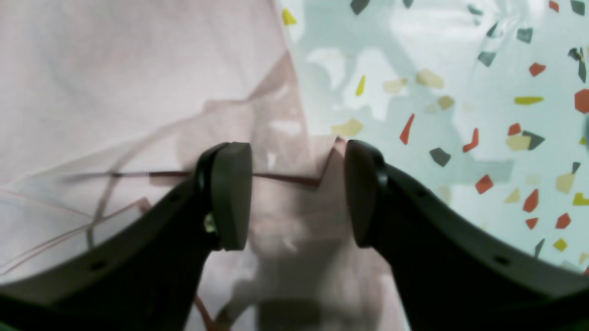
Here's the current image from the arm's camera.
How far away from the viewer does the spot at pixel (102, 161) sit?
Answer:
5.3 inches or so.
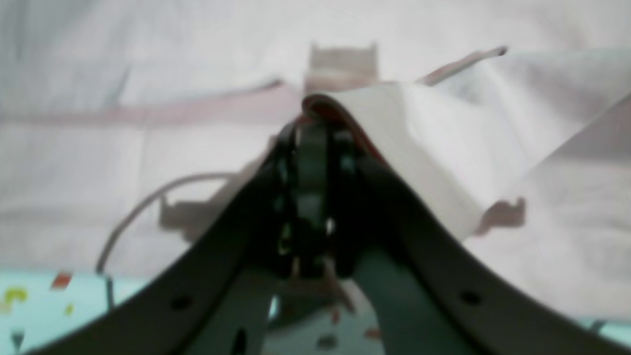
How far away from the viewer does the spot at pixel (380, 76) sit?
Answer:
7.9 inches or so.
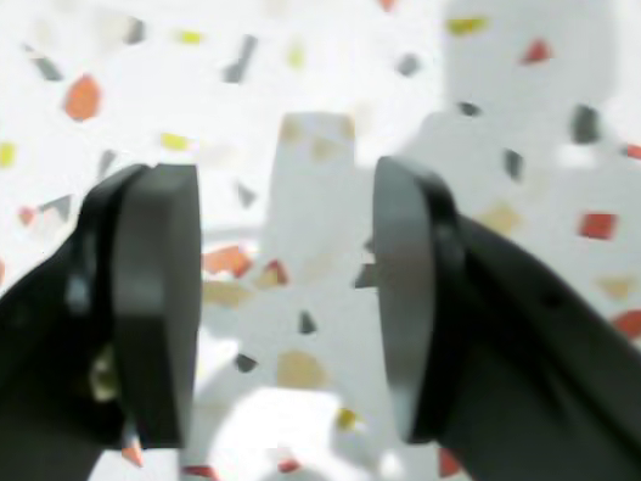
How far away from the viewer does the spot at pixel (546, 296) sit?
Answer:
3.2 inches or so.
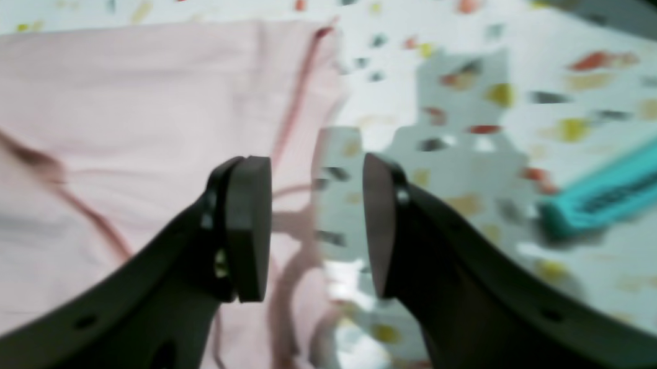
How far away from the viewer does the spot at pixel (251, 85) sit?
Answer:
7.5 inches or so.
